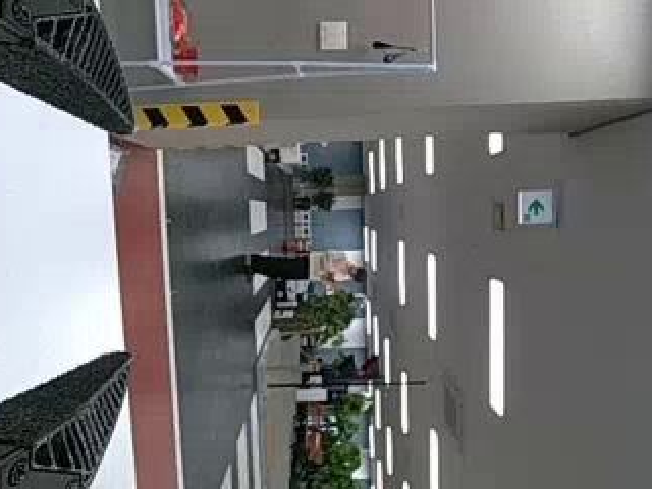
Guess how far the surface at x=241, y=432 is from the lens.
5.43 meters

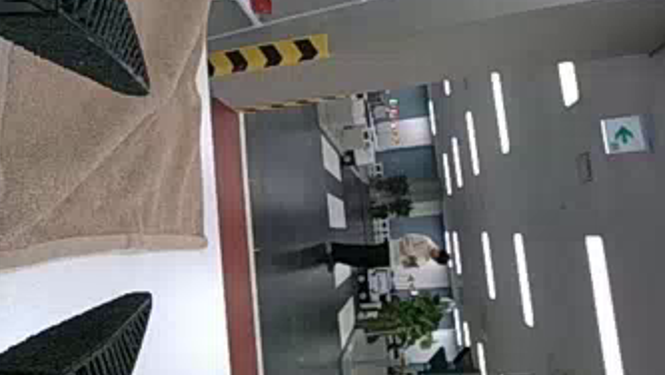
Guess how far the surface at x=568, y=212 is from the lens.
4.29 meters

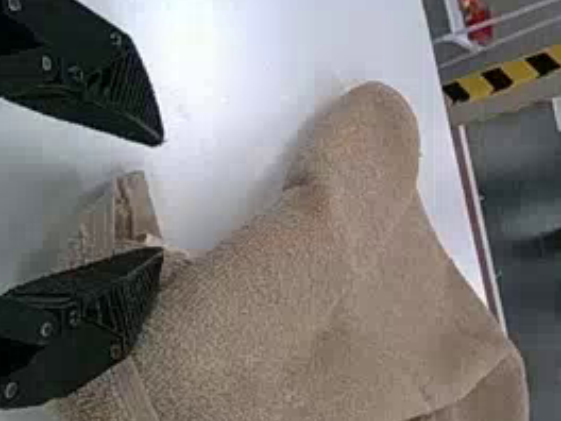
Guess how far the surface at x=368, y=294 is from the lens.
0.33 meters

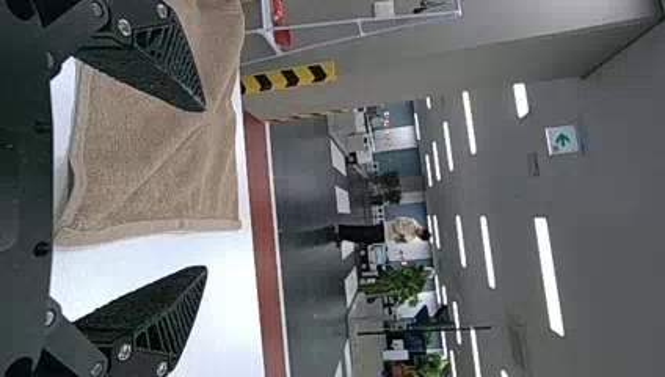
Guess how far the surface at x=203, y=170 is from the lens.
0.48 meters

